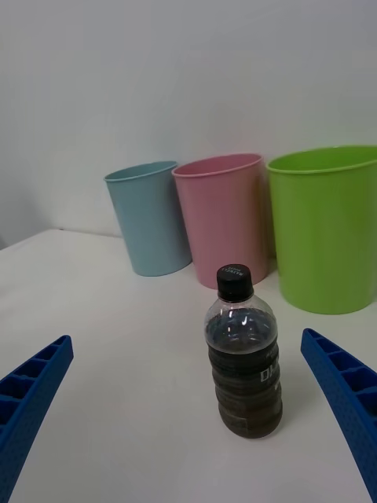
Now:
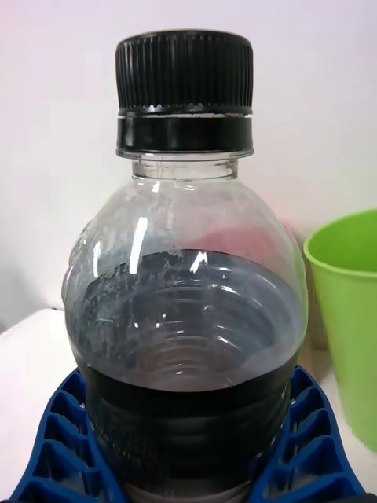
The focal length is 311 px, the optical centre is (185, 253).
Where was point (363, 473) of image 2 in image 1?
[282, 311]
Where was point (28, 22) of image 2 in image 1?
out of view
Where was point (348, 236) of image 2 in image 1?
[299, 162]
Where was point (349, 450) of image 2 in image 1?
[277, 302]
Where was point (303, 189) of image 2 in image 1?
[276, 127]
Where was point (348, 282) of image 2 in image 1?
[286, 175]
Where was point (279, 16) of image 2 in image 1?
out of view
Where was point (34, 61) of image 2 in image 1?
out of view
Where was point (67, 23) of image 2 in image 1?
out of view
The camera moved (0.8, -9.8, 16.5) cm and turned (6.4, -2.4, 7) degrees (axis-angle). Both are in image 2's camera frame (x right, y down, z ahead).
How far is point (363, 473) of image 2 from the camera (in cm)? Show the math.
In image 1: (282, 311)
Lens distortion: small
Without the rotation = (282, 311) rotated by (-6.4, 2.4, -7) degrees = (308, 335)
Disparity in y = 335 - 473 = -138 px
Pixels from centre = 335 - 253 = 82 px
Depth = (focal length * move down - pixels from centre * move ahead) / disparity = (311 * (-9.8) - 82 * 16.5) / (-138) = (-3047.8 - 1353) / (-138) = -4400.8 / (-138) = 31.9 cm
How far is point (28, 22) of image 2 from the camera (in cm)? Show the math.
In image 1: out of view, so can't triangulate
Estimated depth ~ 51.3 cm
